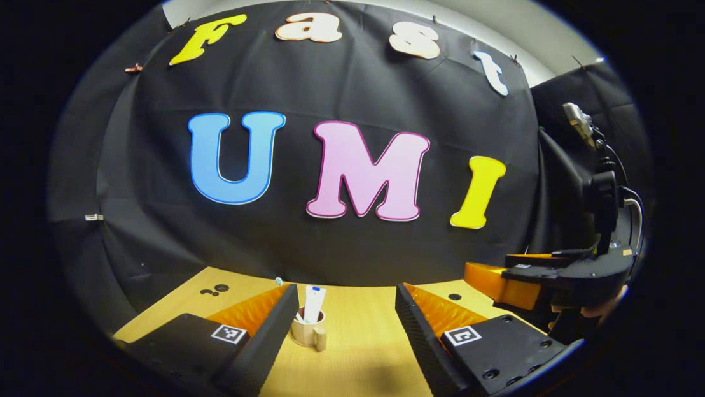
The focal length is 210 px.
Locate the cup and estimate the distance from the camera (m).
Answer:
[308,330], 0.368 m

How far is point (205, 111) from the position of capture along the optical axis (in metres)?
0.468

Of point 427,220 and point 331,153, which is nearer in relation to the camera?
point 331,153

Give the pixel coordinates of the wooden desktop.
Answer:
(363, 357)

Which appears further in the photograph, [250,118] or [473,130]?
[473,130]

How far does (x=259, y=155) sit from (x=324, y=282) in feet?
1.724

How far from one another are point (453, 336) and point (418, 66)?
0.793m

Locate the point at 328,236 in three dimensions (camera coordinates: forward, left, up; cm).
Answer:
(61.7, 7.6, -13.5)

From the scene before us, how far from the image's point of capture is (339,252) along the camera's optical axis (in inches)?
25.03

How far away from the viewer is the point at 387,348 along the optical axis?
1.168 ft

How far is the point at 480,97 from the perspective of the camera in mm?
583

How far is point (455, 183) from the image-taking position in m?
0.626

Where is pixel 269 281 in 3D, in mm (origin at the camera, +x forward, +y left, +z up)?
(641, 300, -342)

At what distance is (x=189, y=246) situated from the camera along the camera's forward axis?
54.6cm

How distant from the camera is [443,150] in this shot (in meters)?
0.602

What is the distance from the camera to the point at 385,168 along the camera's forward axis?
0.589 meters

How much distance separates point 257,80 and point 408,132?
514 mm

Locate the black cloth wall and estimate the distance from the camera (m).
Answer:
(350, 89), 0.538 m

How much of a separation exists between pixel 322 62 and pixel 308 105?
19.0 centimetres

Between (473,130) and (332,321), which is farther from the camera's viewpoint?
(473,130)
